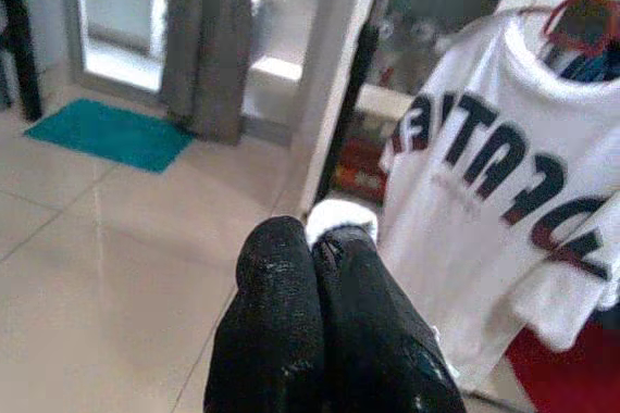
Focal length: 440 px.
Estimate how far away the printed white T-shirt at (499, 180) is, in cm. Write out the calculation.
Physical size ≈ 48.0 cm
Edges: (499, 16), (499, 359)
Size in pixels = 359 − 16 = 343 px
Depth = focal length × physical size ÷ size in pixels = 440 × 48.0 ÷ 343 = 61.6 cm
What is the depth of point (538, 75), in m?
0.518
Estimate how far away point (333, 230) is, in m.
0.087
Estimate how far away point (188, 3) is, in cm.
117.0
